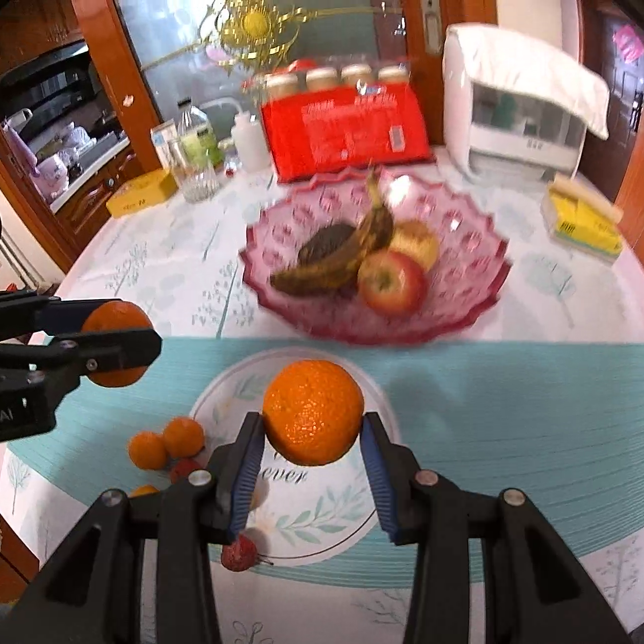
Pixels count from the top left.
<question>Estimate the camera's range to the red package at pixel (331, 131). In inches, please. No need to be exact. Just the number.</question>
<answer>16</answer>
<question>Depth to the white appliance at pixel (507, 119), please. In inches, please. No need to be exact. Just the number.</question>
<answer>12</answer>
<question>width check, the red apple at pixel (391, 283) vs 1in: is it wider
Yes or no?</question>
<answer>yes</answer>
